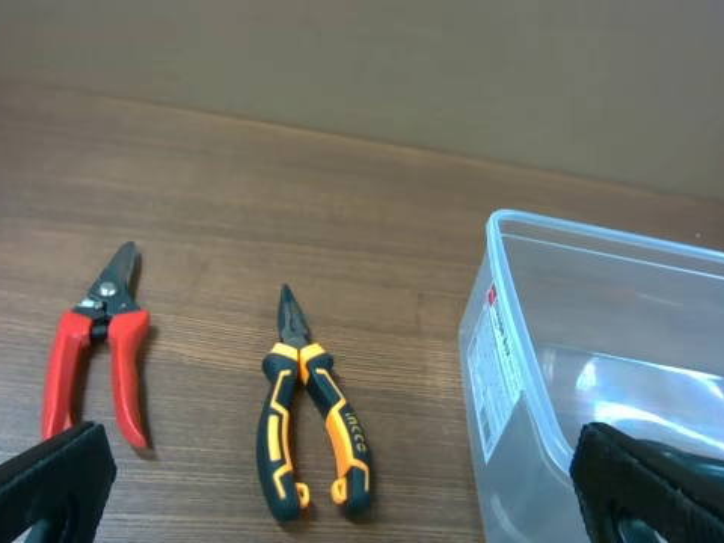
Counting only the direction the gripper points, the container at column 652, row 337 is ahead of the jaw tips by 223 millimeters.
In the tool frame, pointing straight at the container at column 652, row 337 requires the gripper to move down.
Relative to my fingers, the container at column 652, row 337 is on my right.
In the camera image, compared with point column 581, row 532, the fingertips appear higher.
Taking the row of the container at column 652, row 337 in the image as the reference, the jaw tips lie below it.
